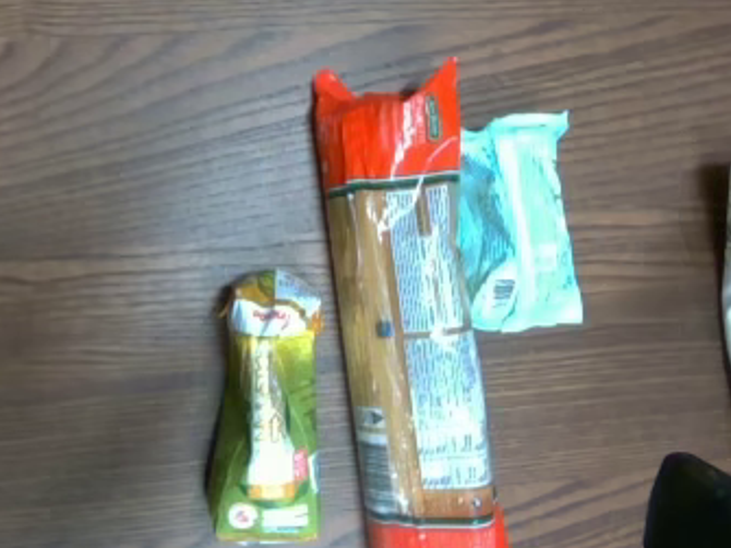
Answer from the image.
Estimate how far the packet at column 387, row 134 sits to the left or right of the gripper tips.
Around 0.065 metres to the right.
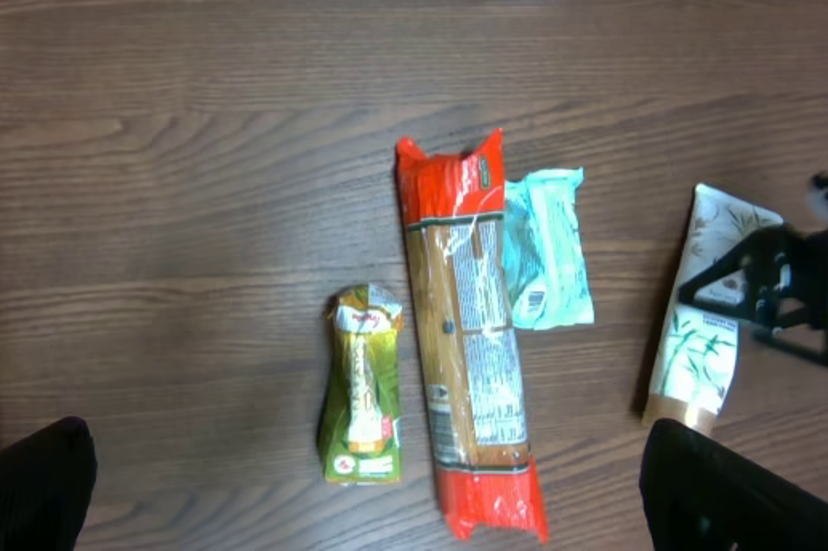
Estimate how far the packet at column 450, row 185 sits to the left or right of the gripper tips.
Around 0.065 metres to the right.
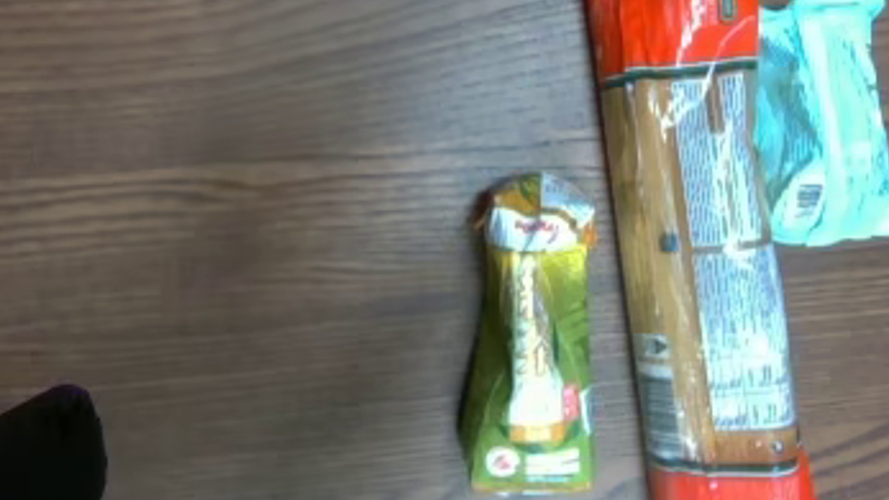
Estimate how far the packet at column 672, row 14 sits to the left or right of the gripper tips.
Around 0.065 metres to the right.
